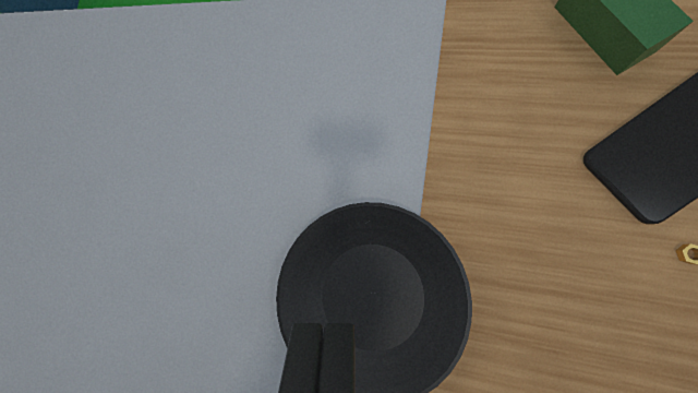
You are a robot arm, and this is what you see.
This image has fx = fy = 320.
From the lens, the plate at 381,294 is about 27.1 cm away.
In this image, the depth of the phone at 652,156 is roughly 24.2 cm.
Measured point to point, the surface at 424,147 and the plate at 381,294 are 13.2 cm apart.
Between the block at 624,27 and the surface at 208,368, the nearer to the camera turns out to be the block at 624,27.
Measured from the camera, the nut at 684,255 is 23.0 cm away.
As far as I can tell, the surface at 245,191 is 31.9 cm from the camera.
From the viewpoint of this photo, the surface at 537,228 is 25.8 cm away.
